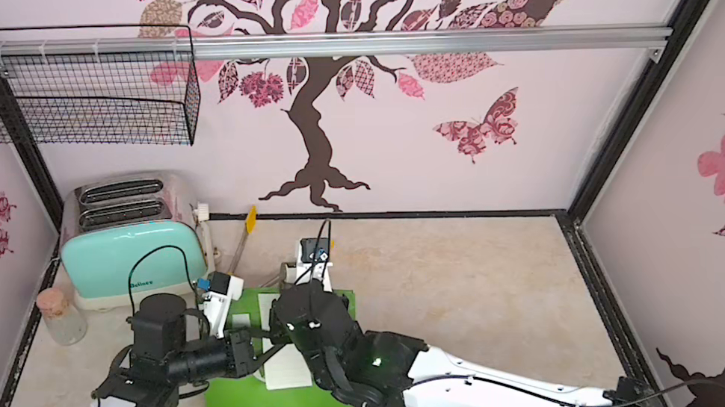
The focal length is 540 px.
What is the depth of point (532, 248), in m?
1.180
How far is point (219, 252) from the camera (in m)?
1.154
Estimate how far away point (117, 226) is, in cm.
95.3
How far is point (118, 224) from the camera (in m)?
0.957
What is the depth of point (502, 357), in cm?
101.9
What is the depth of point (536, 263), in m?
1.154
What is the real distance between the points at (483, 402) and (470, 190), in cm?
81.9
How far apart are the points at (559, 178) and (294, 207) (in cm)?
60.6
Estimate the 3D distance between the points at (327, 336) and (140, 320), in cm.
23.0
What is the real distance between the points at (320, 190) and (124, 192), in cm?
43.1
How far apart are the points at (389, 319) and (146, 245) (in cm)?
54.9
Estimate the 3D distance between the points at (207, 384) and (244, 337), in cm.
8.7
